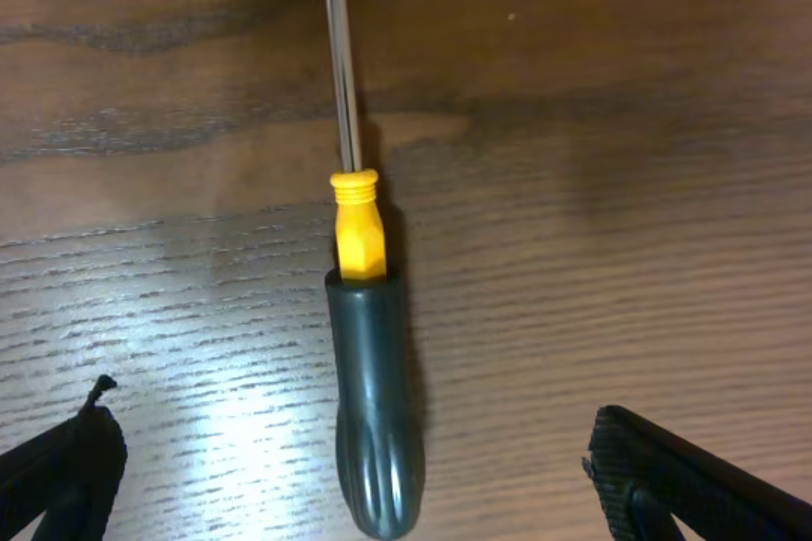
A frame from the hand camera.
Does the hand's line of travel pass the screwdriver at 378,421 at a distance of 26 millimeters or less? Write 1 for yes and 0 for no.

1

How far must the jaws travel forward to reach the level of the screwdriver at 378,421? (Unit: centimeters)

Roughly 2.0 centimeters ahead of the tips.

